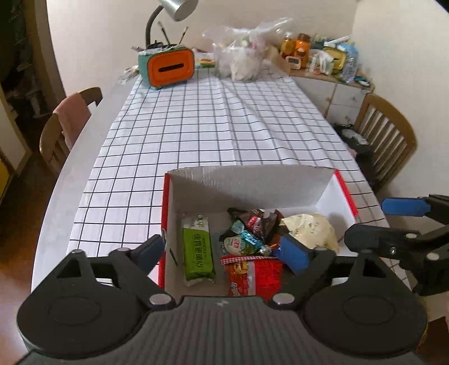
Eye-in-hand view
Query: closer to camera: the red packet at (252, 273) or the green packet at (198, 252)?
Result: the red packet
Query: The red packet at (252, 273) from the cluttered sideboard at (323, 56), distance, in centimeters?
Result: about 106.8 centimeters
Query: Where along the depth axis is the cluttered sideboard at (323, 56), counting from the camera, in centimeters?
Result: about 82.9 centimeters
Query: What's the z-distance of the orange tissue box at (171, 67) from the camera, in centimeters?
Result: about 66.8 centimeters
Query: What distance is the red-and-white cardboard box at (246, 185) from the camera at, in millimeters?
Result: about 342 millimeters
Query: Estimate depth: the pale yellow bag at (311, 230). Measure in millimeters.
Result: about 249 millimeters
